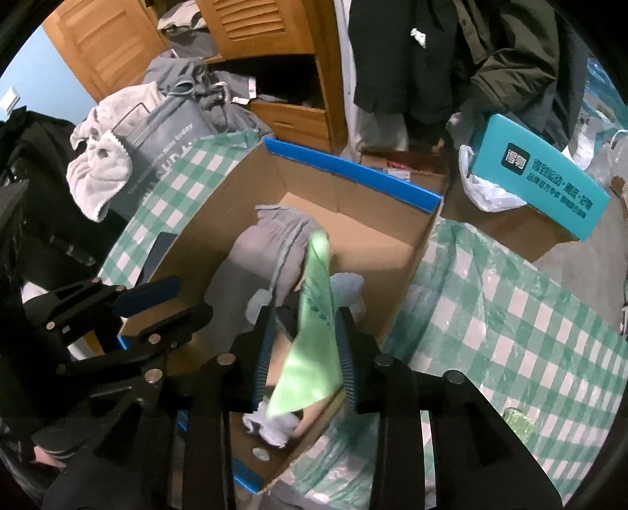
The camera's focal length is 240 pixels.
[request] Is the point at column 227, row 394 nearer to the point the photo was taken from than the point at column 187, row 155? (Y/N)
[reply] Y
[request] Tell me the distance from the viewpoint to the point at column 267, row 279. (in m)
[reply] around 0.273 m
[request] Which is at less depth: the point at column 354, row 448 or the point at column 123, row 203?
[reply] the point at column 354, row 448
